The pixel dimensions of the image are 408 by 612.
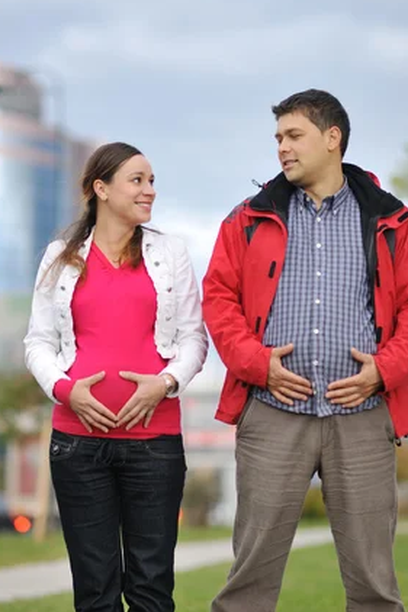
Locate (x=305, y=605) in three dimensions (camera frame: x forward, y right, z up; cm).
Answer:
(1118, 81, -239)

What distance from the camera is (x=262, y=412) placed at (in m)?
5.09

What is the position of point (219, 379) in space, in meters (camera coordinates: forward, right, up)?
(73.23, 0.83, -3.81)

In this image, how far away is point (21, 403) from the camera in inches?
1314

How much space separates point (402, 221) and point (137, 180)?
1.03 meters

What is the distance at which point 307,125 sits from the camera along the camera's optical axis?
5151 mm

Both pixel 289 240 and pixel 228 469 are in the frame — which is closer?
pixel 289 240

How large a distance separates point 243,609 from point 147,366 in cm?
96

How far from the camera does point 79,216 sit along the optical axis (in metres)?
5.56

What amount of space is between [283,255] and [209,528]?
30.1 meters

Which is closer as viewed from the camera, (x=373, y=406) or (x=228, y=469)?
(x=373, y=406)

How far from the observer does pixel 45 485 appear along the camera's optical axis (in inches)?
1085

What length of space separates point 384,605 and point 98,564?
3.48 ft

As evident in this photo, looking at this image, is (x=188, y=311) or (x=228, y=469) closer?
(x=188, y=311)

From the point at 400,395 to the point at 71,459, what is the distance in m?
1.22

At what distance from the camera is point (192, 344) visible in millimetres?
5280

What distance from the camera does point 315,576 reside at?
14857mm

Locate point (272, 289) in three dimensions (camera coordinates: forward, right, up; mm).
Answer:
(5084, 246, 60)

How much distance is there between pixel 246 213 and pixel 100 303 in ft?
2.07

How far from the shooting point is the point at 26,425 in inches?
1595

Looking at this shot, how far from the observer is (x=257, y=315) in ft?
16.8
